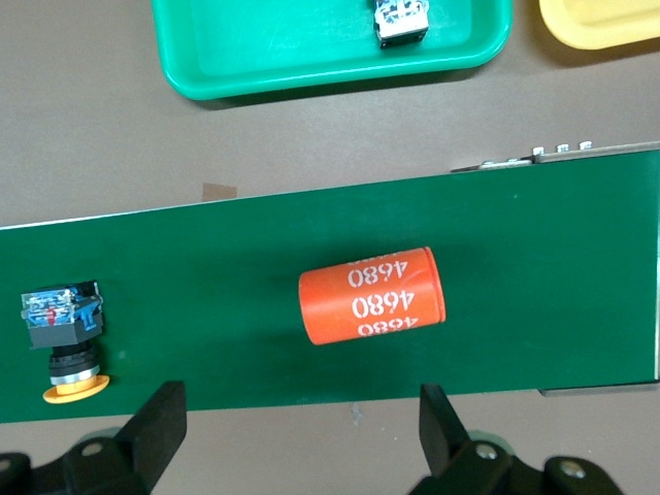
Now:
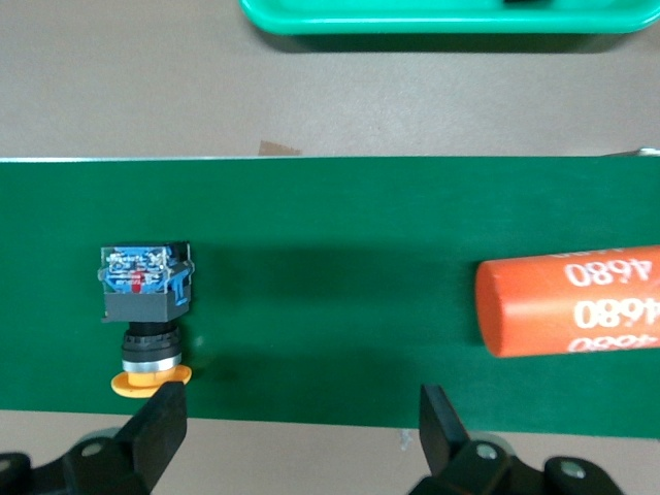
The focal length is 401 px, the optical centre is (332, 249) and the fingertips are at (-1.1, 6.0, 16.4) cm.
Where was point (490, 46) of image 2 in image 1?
[376, 85]
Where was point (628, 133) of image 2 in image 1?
[499, 142]
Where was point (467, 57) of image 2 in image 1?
[360, 95]
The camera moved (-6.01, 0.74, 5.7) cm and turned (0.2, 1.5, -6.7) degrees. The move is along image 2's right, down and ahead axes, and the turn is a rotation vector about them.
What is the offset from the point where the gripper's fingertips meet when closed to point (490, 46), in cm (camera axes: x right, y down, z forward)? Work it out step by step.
Match in image 1: (376, 85)
Lens distortion: small
Without the rotation = (376, 85) rotated by (-0.2, -1.5, 6.7) degrees = (384, 93)
Shift in x = 384 - 490 = -106 px
Pixels from centre = 384 - 332 = 52 px
Depth = (focal length · move right - pixels from centre · move ahead) / shift = (401 · (-6.01) - 52 · 5.7) / (-106) = (-2410.01 - 296.4) / (-106) = -2706.41 / (-106) = 25.5 cm
Right of the camera ≈ 10.2 cm
Down from the camera ≈ -13.0 cm
Offset = (right, down, depth) - fingertips = (10.2, -13.0, 25.5) - (-1.1, 6.0, 16.4) = (11.3, -19.0, 9.1) cm
Between the fingers? no
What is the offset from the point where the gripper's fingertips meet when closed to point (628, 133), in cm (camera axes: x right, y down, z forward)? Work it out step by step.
Match in image 1: (499, 142)
Lens distortion: small
Without the rotation = (499, 142) rotated by (-0.2, -1.5, 6.7) degrees = (498, 164)
Shift in x = 498 - 628 = -130 px
Pixels from centre = 498 - 332 = 166 px
Depth = (focal length · move right - pixels from centre · move ahead) / shift = (401 · (-6.01) - 166 · 5.7) / (-130) = (-2410.01 - 946.2) / (-130) = -3356.21 / (-130) = 25.8 cm
Right of the camera ≈ 19.3 cm
Down from the camera ≈ -7.6 cm
Offset = (right, down, depth) - fingertips = (19.3, -7.6, 25.8) - (-1.1, 6.0, 16.4) = (20.4, -13.6, 9.4) cm
Between the fingers? no
